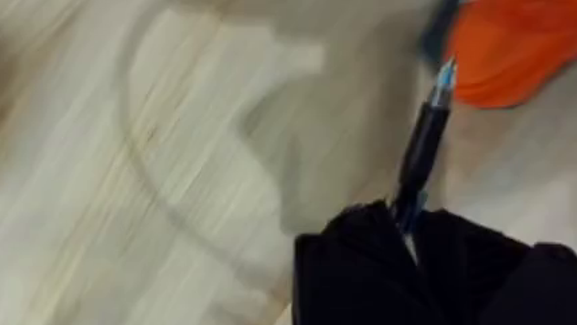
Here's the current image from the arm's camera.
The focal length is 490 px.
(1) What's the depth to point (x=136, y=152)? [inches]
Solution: 13.1 in
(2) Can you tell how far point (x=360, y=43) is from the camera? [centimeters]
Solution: 31.7 cm
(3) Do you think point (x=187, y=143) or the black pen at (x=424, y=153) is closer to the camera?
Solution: the black pen at (x=424, y=153)
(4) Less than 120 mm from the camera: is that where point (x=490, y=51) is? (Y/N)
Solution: N
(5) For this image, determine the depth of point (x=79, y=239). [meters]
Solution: 0.346 m
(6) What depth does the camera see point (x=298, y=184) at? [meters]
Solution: 0.334 m
